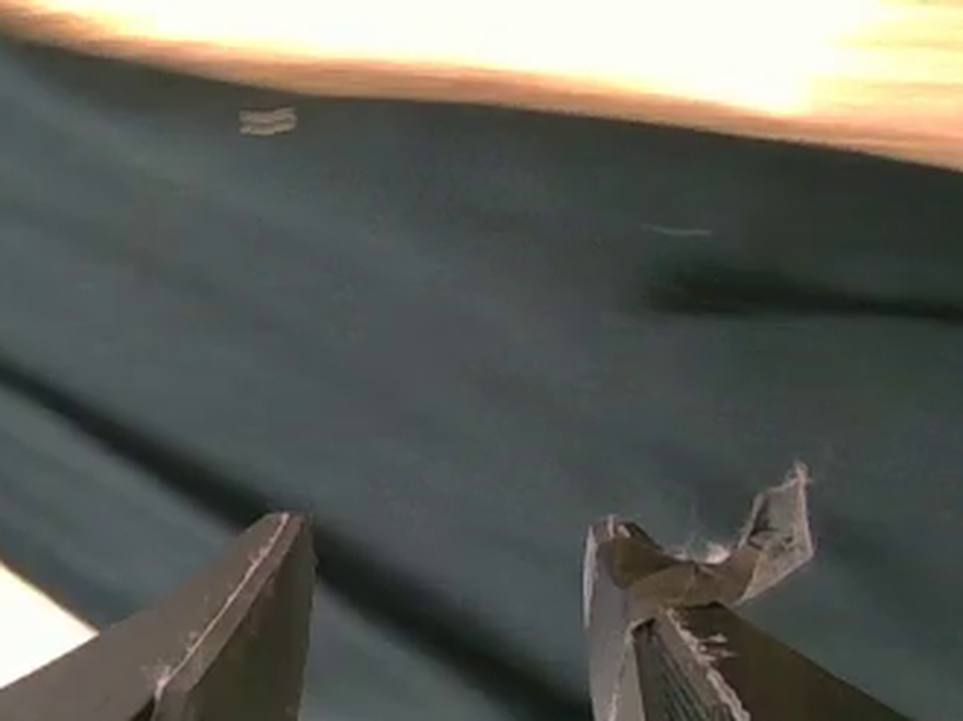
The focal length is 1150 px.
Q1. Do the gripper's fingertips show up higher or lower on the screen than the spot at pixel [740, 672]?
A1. higher

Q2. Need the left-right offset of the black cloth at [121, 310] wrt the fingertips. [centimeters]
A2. 8.6 cm to the left

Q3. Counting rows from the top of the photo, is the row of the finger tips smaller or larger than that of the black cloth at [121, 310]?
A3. larger

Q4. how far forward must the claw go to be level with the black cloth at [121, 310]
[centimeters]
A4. 12.3 cm

